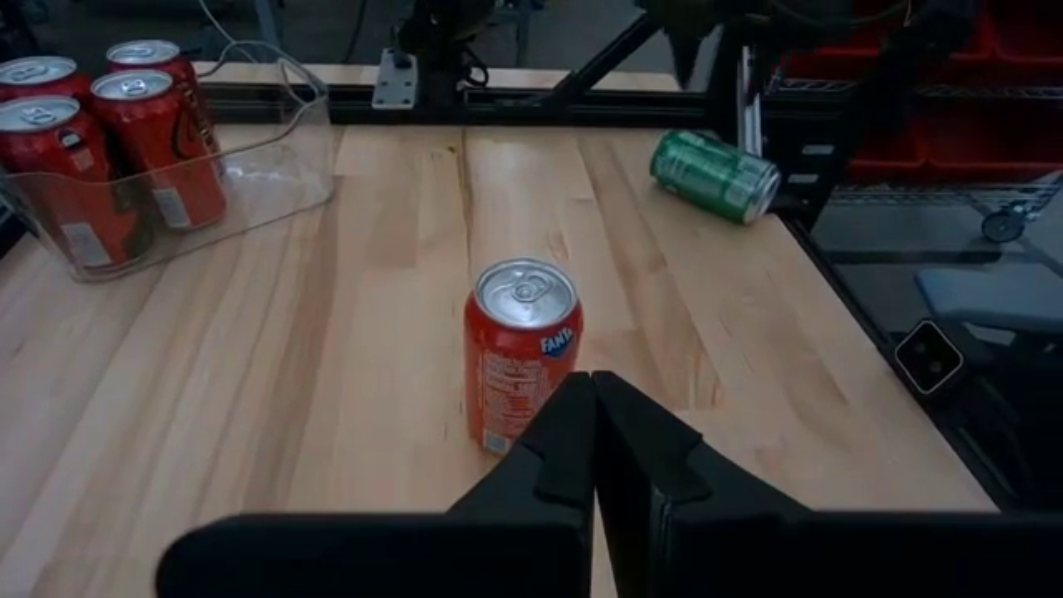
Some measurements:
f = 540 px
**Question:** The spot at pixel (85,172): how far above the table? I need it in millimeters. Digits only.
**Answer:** 92

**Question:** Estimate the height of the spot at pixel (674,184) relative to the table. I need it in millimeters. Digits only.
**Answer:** 16

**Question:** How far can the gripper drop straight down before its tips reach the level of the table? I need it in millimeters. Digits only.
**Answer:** 229

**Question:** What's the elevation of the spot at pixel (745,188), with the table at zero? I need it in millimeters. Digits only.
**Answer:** 40

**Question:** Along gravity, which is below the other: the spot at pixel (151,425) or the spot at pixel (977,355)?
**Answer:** spot at pixel (151,425)

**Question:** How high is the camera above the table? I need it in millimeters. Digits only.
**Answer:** 319

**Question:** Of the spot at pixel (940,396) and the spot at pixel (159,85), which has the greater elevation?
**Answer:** spot at pixel (159,85)

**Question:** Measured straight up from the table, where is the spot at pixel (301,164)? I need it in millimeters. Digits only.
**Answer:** 46

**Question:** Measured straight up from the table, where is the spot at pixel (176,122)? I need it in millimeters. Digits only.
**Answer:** 101

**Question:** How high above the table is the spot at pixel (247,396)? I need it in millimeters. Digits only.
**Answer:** 0

